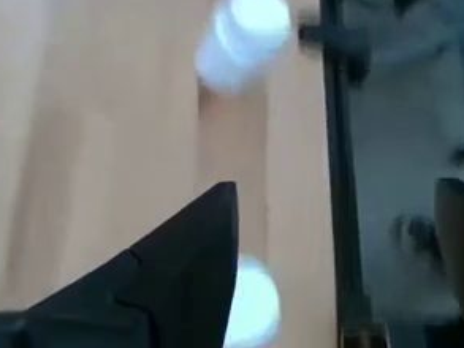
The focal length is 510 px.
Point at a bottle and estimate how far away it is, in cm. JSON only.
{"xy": [247, 32], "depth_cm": 28.2}
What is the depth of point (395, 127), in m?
1.466
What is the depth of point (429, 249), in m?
1.348
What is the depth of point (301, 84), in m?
0.367
